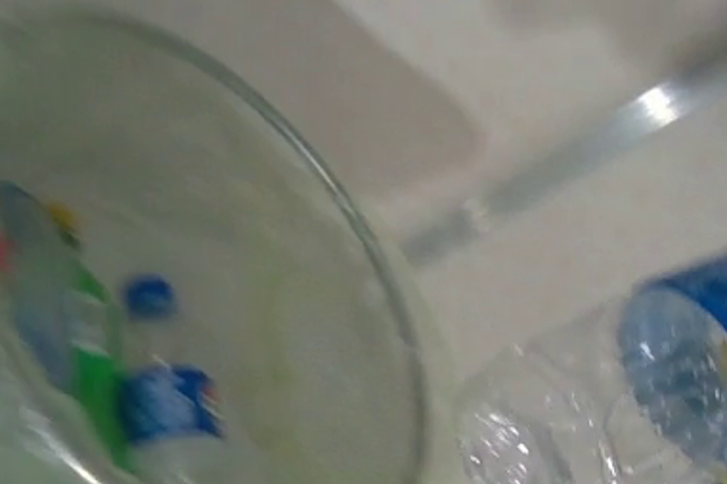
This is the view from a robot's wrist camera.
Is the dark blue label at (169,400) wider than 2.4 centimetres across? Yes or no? Yes.
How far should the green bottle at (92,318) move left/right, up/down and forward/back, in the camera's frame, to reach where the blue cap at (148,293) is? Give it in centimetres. right: 0.0 / up: 1.6 / forward: 7.2
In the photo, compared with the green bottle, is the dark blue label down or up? down
